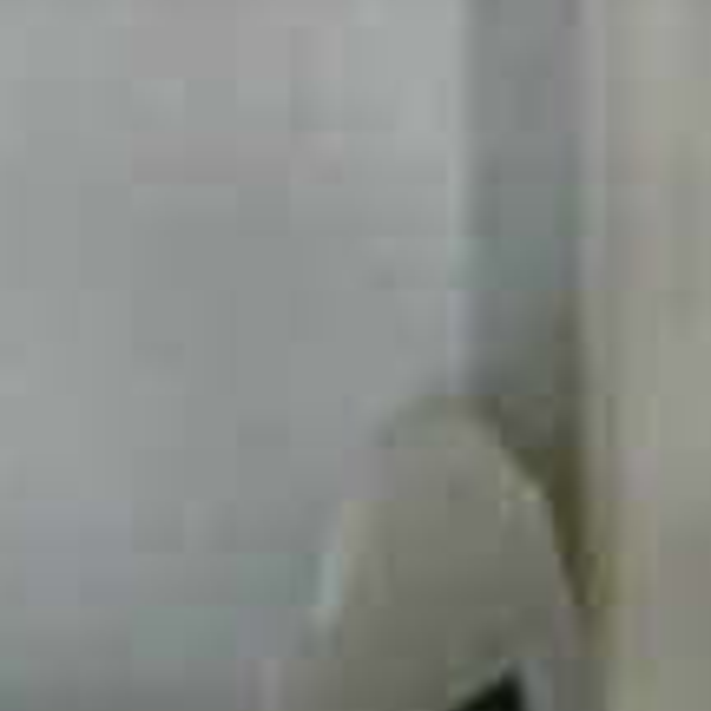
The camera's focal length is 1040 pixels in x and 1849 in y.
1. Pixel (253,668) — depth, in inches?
Pixel (253,668) sits about 5.6 in away.
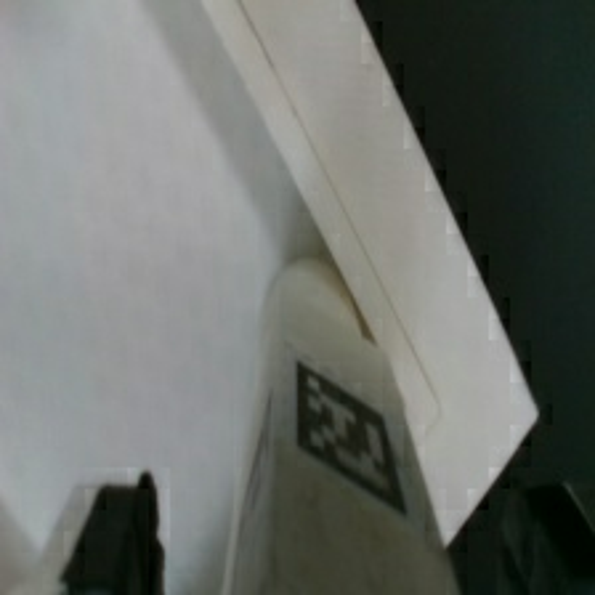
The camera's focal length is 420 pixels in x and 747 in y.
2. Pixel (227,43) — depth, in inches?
Pixel (227,43) sits about 4.0 in away.
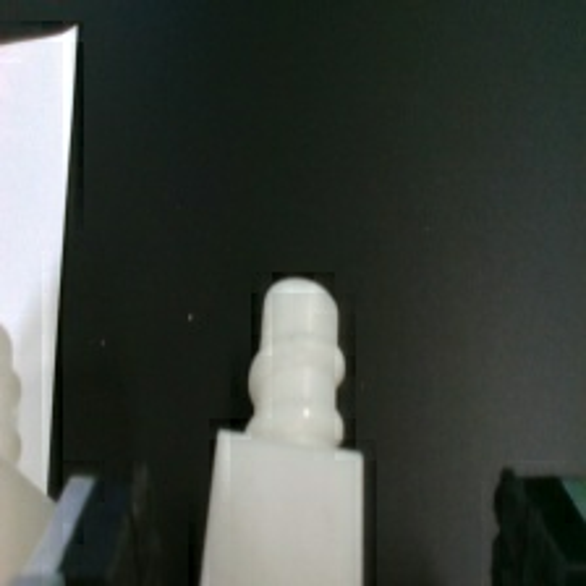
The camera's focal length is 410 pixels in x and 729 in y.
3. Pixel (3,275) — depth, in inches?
Pixel (3,275) sits about 5.3 in away.
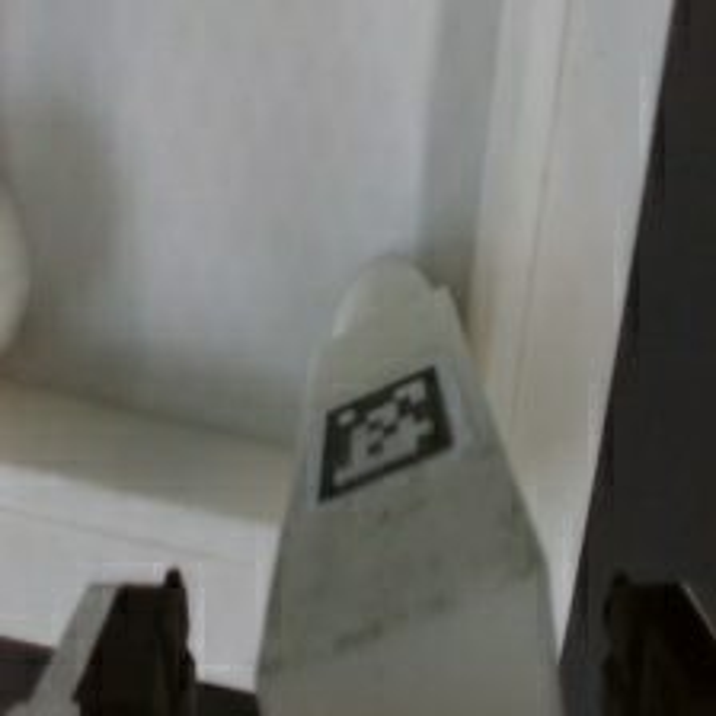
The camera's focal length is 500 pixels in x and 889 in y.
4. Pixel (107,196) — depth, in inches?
Pixel (107,196) sits about 5.3 in away.
